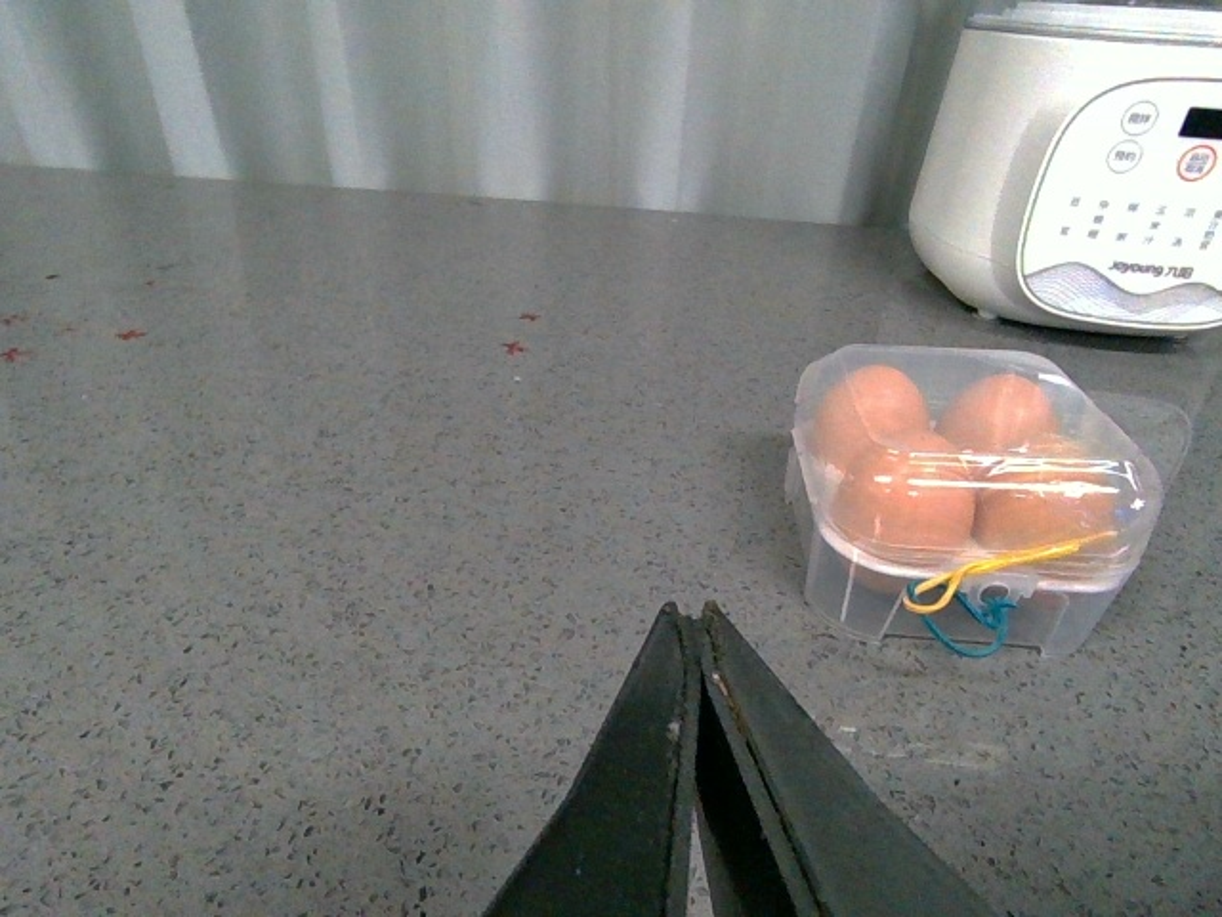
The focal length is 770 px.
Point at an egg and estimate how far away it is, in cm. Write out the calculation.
Position in the image: (875, 402)
Edges: (808, 440), (917, 386)
Size in the image = sqrt((917 - 808)**2 + (440 - 386)**2) = 122 px
True size ~ 4.5 cm
Depth = focal length * true size / size in the image = 770 * 4.5 / 122 = 28.4 cm
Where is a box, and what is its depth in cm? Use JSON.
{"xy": [944, 459], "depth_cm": 23.4}
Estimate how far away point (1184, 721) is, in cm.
22.9
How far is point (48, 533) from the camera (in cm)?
27.3
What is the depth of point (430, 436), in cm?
34.5
